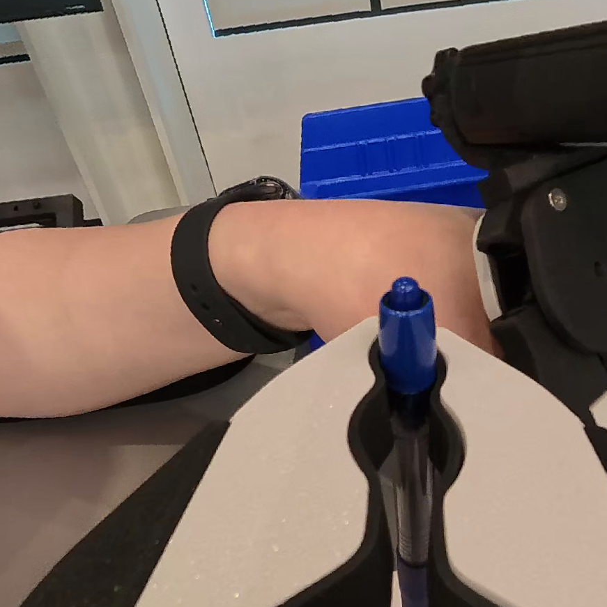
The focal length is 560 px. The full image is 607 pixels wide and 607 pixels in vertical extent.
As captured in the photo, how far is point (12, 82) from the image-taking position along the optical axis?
287.8 cm

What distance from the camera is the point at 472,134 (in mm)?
150

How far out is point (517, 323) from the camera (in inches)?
5.02

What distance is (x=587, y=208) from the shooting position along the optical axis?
0.137 meters

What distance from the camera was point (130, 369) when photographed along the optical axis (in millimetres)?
287

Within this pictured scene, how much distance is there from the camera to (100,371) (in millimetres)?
292

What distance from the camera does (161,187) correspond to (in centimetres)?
279.5

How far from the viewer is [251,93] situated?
2.774 m

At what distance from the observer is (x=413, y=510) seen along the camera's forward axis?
125mm
